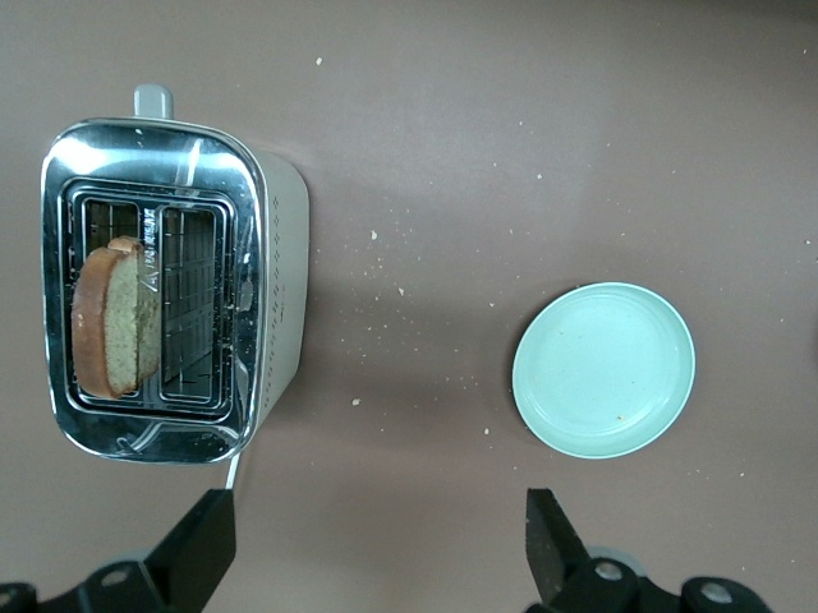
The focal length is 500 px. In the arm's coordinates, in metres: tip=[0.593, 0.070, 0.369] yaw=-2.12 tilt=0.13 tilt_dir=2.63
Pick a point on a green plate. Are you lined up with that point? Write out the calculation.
Green plate: pixel (606, 356)
Going straight down, the gripper lands at: (401, 293)
Error right in the picture ≈ 0.224 m
Error up in the picture ≈ -0.075 m
Picture right, in the arm's axes = (cos(yaw), sin(yaw)) = (cos(-2.12), sin(-2.12)) = (-0.522, -0.853)
Picture up, in the arm's axes = (-sin(yaw), cos(yaw)) = (0.853, -0.522)
Move = error right × picture right + error up × picture up = 0.224 × (-0.522, -0.853) + (-0.075) × (0.853, -0.522) = (-0.181, -0.152) m
Target = tip + move = (0.593, 0.070) + (-0.181, -0.152) = (0.412, -0.082) m
Length of the move = √((-0.181)² + (-0.152)²) = 0.236 m
Lined up (within 0.02 m)? 0.236 ≥ 0.02, so no
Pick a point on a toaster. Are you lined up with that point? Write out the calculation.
Toaster: pixel (217, 210)
Going straight down, the gripper lands at: (401, 293)
Error right in the picture ≈ -0.118 m
Error up in the picture ≈ 0.094 m
Picture right, in the arm's axes = (cos(yaw), sin(yaw)) = (cos(-2.12), sin(-2.12)) = (-0.522, -0.853)
Picture up, in the arm's axes = (-sin(yaw), cos(yaw)) = (0.853, -0.522)
Move = error right × picture right + error up × picture up = -0.118 × (-0.522, -0.853) + 0.094 × (0.853, -0.522) = (0.142, 0.052) m
Target = tip + move = (0.593, 0.070) + (0.142, 0.052) = (0.735, 0.122) m
Length of the move = √(0.142² + 0.052²) = 0.151 m
Lined up (within 0.02 m)? 0.151 ≥ 0.02, so no
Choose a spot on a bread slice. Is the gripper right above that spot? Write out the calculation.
Bread slice: pixel (115, 312)
Going straight down, the gripper lands at: (401, 293)
Error right in the picture ≈ -0.176 m
Error up in the picture ≈ 0.033 m, ignoring height (the point only appears below the landing spot because of the viewpoint)
Picture right, in the arm's axes = (cos(yaw), sin(yaw)) = (cos(-2.12), sin(-2.12)) = (-0.522, -0.853)
Picture up, in the arm's axes = (-sin(yaw), cos(yaw)) = (0.853, -0.522)
Move = error right × picture right + error up × picture up = -0.176 × (-0.522, -0.853) + 0.033 × (0.853, -0.522) = (0.120, 0.133) m
Target = tip + move = (0.593, 0.070) + (0.120, 0.133) = (0.713, 0.203) m
Length of the move = √(0.120² + 0.133²) = 0.179 m
Lined up (within 0.02 m)? 0.179 ≥ 0.02, so no
